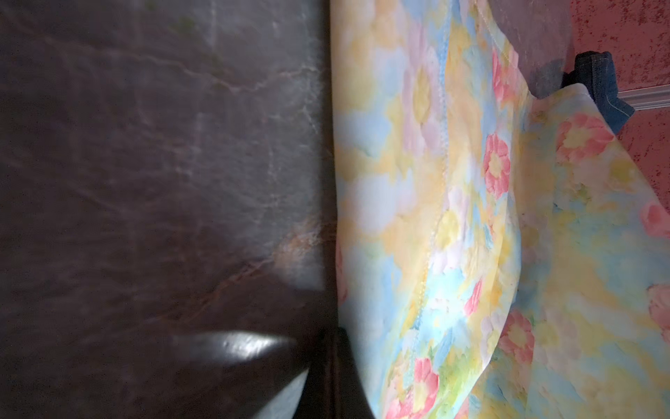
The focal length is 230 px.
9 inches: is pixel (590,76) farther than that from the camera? yes
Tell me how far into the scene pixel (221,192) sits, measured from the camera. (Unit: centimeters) 6.6 centimeters
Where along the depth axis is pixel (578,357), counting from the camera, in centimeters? 21.2 centimeters
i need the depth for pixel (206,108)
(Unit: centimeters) 6.1 centimeters
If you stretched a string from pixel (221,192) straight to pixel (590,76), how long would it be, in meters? 0.526 meters
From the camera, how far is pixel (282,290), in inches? 3.2 inches
